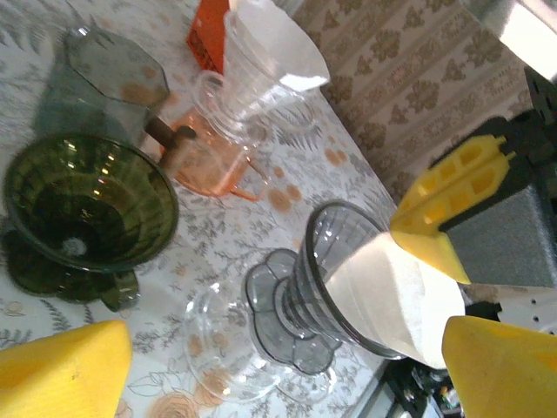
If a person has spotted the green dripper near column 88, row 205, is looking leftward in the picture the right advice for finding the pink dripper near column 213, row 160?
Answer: no
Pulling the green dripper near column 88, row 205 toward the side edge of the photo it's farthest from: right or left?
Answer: right
